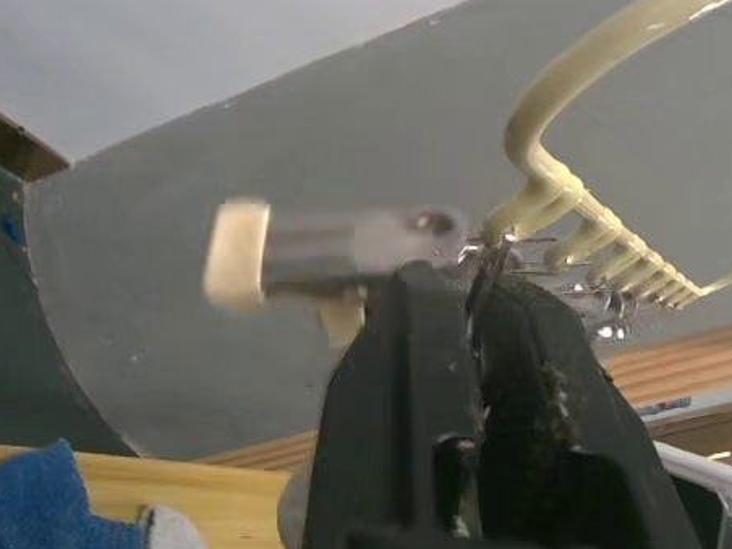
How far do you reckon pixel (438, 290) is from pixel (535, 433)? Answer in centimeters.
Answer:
2.2 cm
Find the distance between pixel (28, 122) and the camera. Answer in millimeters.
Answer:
1034 mm
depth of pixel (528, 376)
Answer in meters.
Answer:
0.072 m
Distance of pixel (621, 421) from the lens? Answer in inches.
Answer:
2.6 in
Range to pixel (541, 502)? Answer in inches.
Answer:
2.6 in
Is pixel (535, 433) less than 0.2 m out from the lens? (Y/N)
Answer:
Y
